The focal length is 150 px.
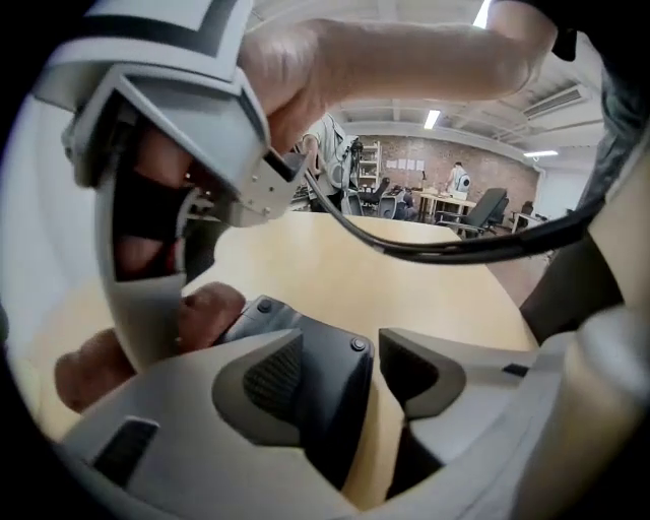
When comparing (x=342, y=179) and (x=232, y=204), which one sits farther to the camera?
(x=342, y=179)

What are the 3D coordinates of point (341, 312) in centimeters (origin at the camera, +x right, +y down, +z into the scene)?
(0.7, 6.8, 17.6)

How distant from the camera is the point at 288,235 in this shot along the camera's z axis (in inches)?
15.60

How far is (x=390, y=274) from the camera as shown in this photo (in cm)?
24.6

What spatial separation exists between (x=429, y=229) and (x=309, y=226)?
16.19 inches

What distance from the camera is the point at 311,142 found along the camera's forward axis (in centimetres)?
89.5

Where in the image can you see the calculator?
(323, 395)

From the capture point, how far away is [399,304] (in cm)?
18.7

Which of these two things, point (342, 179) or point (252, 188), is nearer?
point (252, 188)

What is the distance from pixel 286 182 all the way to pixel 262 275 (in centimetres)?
17.8

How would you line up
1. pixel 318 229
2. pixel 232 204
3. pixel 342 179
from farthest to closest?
1. pixel 342 179
2. pixel 318 229
3. pixel 232 204

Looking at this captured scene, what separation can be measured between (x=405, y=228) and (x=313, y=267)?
1.210ft

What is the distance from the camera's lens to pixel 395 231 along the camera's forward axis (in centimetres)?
44.9

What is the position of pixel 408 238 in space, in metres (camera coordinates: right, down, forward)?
(0.200, -0.047, 0.400)

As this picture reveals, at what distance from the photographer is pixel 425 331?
14.9cm

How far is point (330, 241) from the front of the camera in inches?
14.31

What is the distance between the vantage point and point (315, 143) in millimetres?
915

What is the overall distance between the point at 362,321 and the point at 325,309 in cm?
4.6
